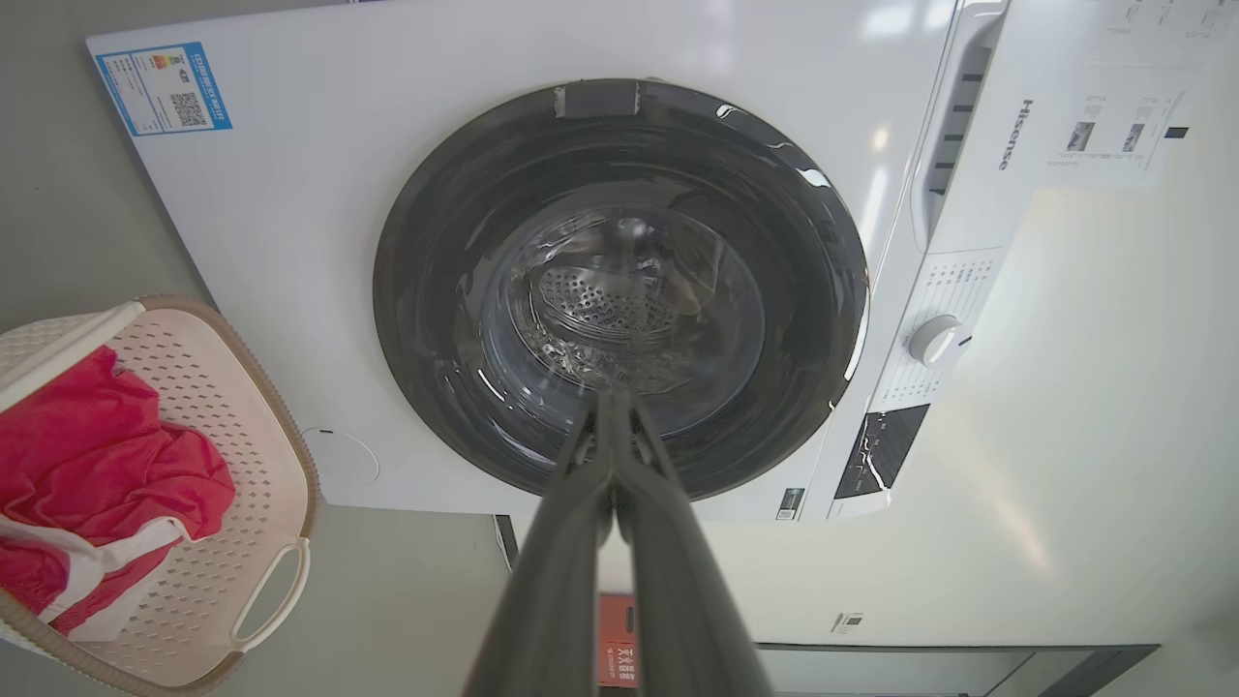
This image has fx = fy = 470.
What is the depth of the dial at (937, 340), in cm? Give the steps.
Physical size ≈ 5.6 cm
Edge pixels: (920, 362), (956, 318)
Size in the image = √((956 − 920)² + (362 − 318)²) = 57 px
Depth = focal length × physical size / size in the image = 470 × 5.6 / 57 = 46.2 cm
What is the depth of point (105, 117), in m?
0.413
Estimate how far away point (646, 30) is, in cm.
35.2
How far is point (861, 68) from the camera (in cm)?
35.9
